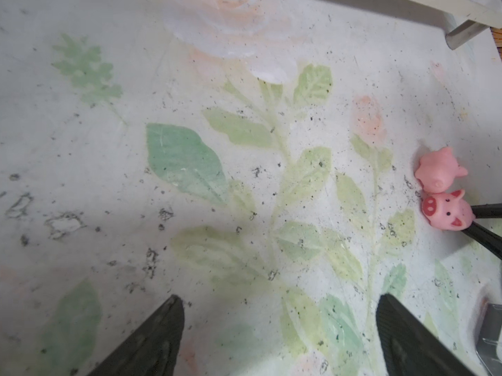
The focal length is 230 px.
Query: How far is the small pink plastic pig at pixel (440, 169) from where the fingertips are? Roughly is fine.
Result: 0.20 meters
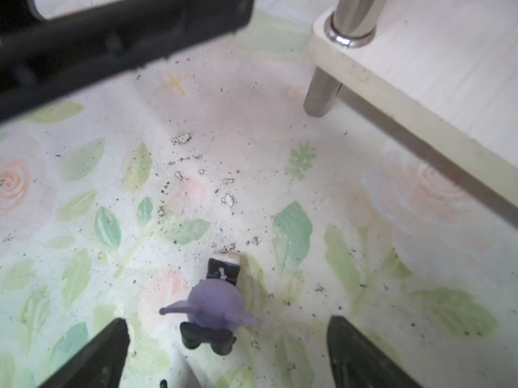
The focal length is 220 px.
Query: How far is the chrome tube leg at pixel (323, 88) from where the fingertips are? Roughly is fine.
Result: 0.17 meters
